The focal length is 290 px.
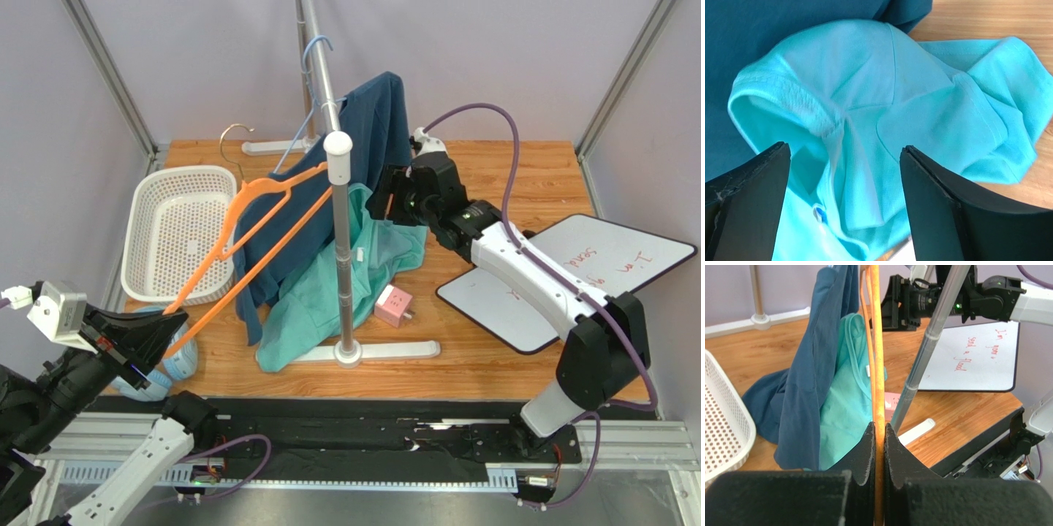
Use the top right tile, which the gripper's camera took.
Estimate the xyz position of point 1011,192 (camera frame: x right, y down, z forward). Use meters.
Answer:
(0.137, 0.064, 0.318)

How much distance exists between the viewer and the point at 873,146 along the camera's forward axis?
0.245 metres

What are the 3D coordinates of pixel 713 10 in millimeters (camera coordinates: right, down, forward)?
(-79, -57, 123)

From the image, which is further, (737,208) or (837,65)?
(837,65)

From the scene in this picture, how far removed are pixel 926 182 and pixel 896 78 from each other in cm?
14.4

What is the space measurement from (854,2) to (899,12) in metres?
0.067

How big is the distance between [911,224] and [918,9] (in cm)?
19.1

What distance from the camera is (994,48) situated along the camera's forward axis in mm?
311

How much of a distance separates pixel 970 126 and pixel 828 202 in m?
0.157

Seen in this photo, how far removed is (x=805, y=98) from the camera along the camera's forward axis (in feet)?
0.458

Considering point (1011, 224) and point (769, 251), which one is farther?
point (769, 251)

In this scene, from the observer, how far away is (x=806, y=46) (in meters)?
0.161

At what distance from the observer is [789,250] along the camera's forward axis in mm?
311

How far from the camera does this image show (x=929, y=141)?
275 mm

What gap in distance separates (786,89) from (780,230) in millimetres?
222

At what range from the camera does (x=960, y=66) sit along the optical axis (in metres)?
0.336

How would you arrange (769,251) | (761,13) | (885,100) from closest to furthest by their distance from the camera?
(769,251) → (761,13) → (885,100)

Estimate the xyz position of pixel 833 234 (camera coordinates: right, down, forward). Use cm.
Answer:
(-4.3, 9.7, 26.7)

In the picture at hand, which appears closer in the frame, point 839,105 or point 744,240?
point 744,240

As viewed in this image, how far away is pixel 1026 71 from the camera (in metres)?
0.299

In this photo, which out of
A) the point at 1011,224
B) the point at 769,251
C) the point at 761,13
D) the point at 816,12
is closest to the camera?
the point at 1011,224

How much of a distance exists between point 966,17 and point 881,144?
0.197 metres

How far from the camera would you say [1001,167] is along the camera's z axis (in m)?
0.303
